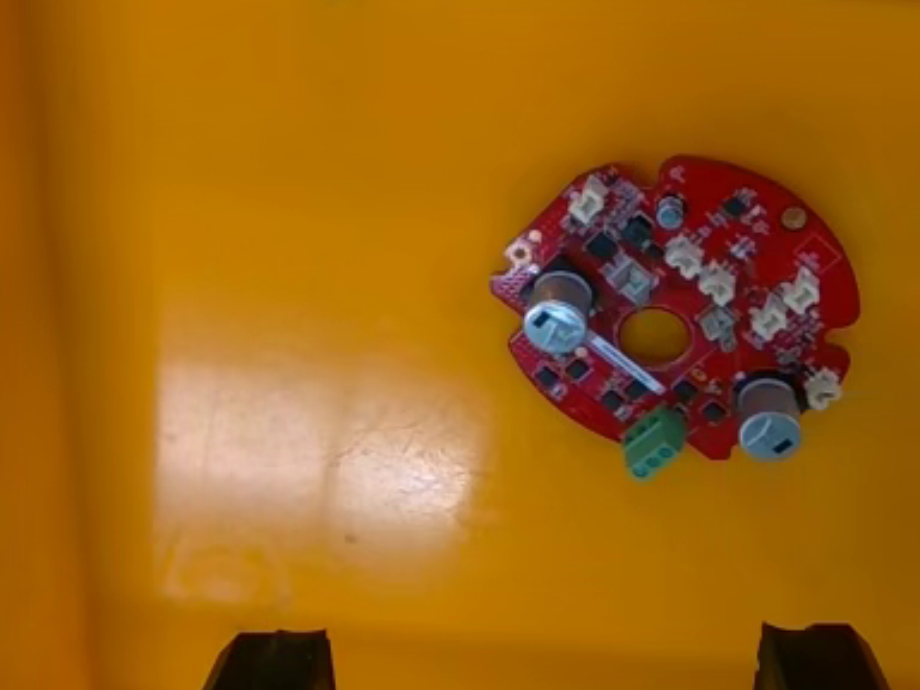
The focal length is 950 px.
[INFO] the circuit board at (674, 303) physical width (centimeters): 8.9
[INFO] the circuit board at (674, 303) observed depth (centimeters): 24.5
